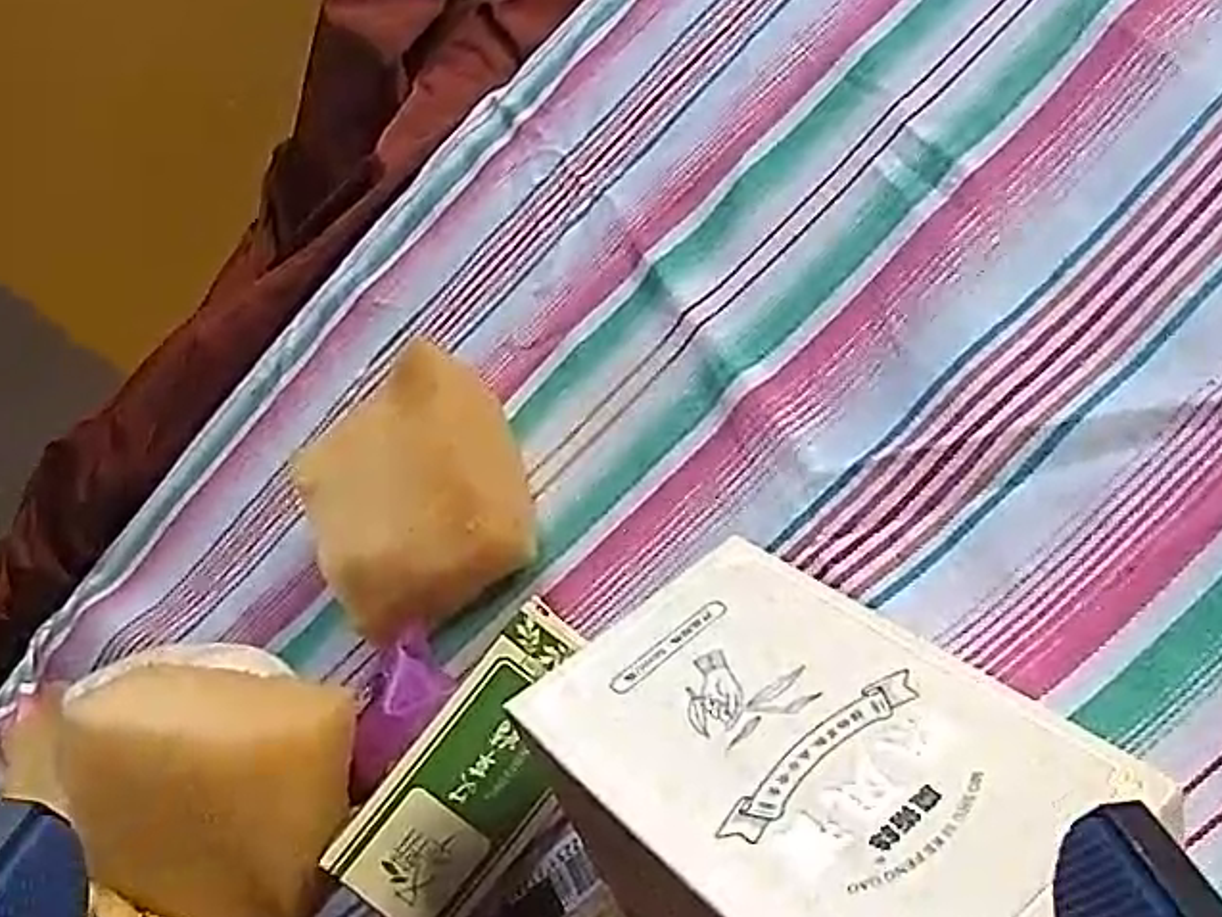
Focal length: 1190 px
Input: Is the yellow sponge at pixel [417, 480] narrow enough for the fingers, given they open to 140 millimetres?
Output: Yep
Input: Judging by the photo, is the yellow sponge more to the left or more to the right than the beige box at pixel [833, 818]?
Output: Left
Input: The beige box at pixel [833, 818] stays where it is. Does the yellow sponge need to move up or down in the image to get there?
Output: Down
